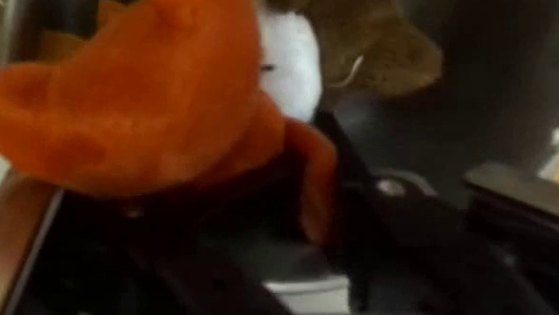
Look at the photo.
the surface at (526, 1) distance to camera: 0.186 m.
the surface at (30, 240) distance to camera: 0.108 m.
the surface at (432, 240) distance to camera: 0.112 m.
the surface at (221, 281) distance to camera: 0.095 m.
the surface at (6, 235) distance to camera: 0.109 m.
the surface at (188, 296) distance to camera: 0.091 m.
